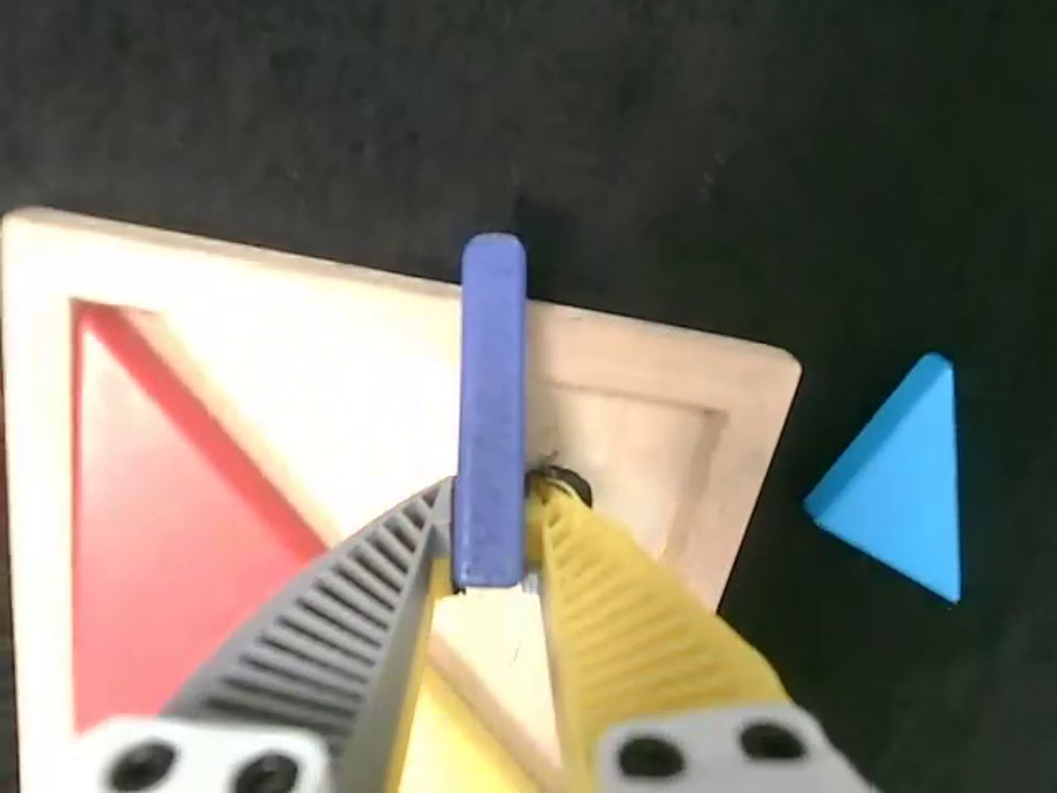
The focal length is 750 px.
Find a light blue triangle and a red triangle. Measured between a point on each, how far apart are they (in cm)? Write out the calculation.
Light blue triangle: pixel (902, 478), depth ≈ 12.3 cm
Red triangle: pixel (147, 527), depth ≈ 12.0 cm
Gap in the image plane ≈ 12.2 cm
Depth gap = 12.3 − 12.0 = 0.3 cm
Total distance = √(gap in the image plane² + depth gap²) = √(12.2² + 0.3²) = 12.2 cm
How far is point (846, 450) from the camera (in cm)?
12.5
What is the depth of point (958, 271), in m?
0.111
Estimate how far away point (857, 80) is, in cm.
10.1
